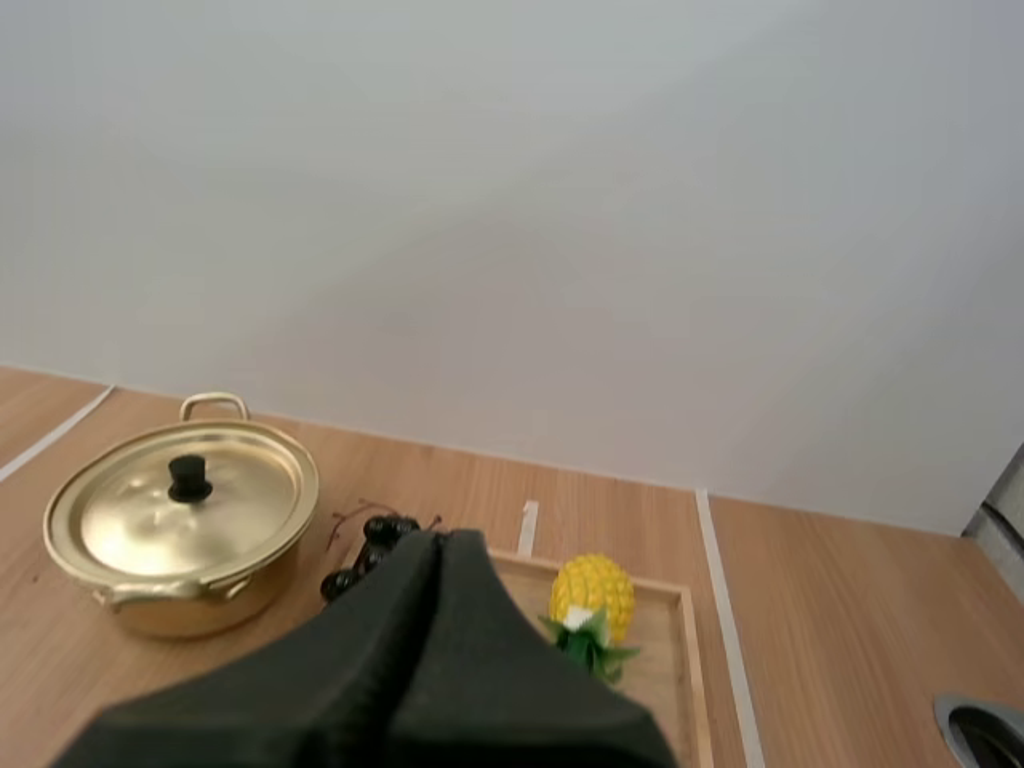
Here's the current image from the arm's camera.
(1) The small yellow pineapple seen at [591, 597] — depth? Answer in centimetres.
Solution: approx. 40.1 centimetres
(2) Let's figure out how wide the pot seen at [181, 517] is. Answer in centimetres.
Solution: approx. 16.7 centimetres
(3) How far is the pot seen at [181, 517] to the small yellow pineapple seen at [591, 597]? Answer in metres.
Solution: approx. 0.272 metres
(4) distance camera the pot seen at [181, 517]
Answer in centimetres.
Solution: approx. 40.2 centimetres
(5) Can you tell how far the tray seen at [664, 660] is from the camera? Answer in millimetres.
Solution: approx. 432 millimetres
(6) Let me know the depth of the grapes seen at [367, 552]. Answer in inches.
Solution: approx. 17.6 inches
